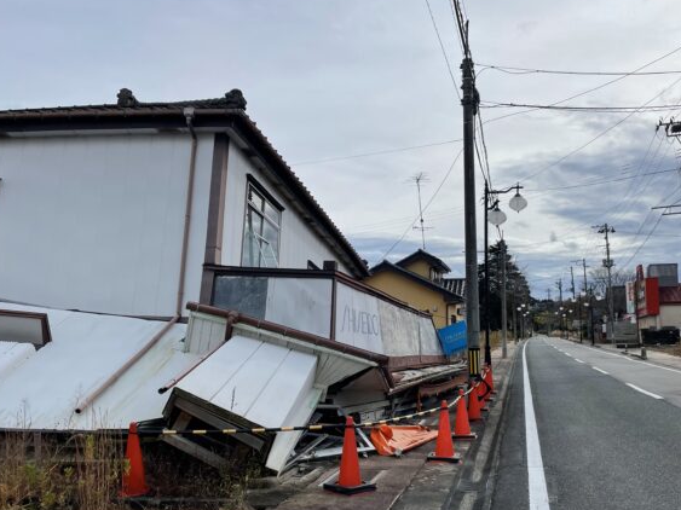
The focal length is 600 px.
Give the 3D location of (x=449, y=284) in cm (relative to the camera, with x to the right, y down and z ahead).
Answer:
(1044, 287, 5671)

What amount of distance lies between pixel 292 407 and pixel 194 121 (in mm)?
5358

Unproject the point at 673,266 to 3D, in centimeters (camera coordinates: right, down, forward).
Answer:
(3940, 136, 6886)

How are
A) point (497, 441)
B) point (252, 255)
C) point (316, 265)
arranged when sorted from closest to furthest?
point (497, 441)
point (252, 255)
point (316, 265)

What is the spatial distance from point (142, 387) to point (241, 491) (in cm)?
203

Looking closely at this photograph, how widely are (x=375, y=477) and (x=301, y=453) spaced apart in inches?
43.4

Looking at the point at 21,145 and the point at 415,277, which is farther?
the point at 415,277

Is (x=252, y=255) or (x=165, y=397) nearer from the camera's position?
(x=165, y=397)

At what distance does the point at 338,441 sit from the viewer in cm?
814

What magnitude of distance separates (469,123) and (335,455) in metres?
9.05

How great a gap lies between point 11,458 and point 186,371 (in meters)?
1.72

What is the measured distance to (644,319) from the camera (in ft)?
197

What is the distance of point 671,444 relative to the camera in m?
8.27

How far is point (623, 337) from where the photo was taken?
56.0 m

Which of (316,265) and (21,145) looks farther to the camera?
(316,265)

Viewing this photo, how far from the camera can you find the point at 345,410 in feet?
28.5

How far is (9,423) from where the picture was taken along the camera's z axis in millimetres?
6572

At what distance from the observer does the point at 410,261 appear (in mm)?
44030

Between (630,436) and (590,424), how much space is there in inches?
54.6

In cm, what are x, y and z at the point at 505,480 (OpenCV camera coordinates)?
(191, 262, 672)

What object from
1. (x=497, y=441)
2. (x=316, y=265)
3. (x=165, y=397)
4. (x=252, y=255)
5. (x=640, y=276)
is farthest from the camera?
(x=640, y=276)

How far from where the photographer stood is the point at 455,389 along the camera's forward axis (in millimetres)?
16142

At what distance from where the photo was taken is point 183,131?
1002 cm
